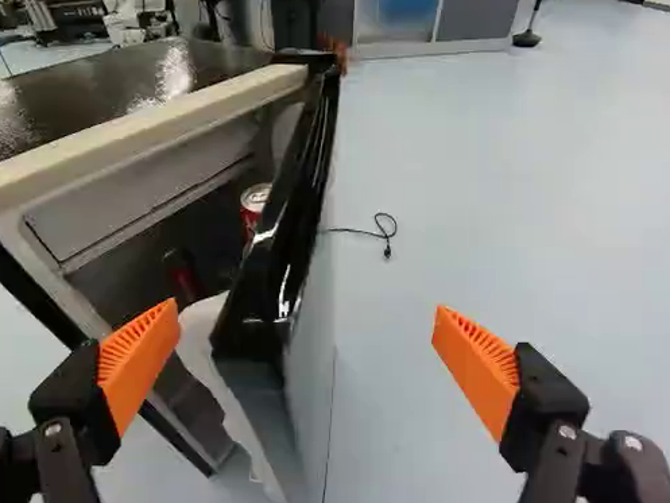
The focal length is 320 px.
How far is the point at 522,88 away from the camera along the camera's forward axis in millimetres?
2771

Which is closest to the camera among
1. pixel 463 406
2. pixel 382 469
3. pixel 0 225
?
pixel 0 225

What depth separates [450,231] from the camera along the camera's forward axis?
144.7cm

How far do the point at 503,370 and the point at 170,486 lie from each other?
89.6 cm

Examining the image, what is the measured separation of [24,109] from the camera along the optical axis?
344 mm

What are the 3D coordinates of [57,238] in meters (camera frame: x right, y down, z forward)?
(-0.323, -0.015, 0.347)

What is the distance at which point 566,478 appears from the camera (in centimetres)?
9.8

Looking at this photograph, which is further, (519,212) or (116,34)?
(116,34)

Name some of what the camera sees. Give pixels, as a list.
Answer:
- darker red container (179, 274)
- power cord (387, 223)
- pale door liner (236, 420)

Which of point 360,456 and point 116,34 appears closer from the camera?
point 360,456

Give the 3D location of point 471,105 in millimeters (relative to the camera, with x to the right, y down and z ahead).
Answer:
(1036, -1117, 2501)

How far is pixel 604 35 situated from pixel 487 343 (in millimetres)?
6037

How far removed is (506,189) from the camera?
1.687 meters

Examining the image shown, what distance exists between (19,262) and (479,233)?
58.43 inches

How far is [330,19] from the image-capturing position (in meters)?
3.105

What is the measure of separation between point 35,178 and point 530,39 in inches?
188.56

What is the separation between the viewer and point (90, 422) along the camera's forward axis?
106 millimetres

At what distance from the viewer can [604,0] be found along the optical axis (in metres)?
6.531
